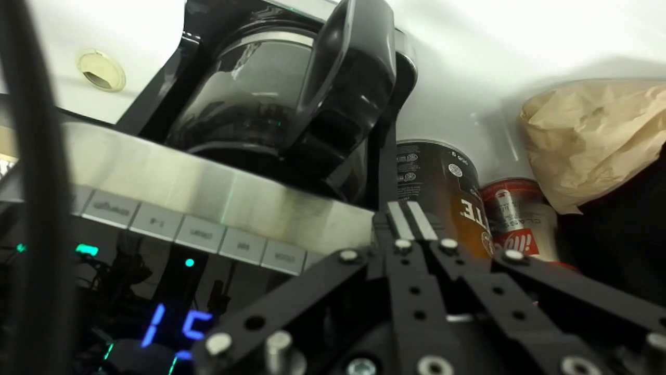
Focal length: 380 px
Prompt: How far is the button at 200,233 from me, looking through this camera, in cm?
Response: 15.0 cm

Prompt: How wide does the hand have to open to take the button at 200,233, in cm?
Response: 1.6 cm

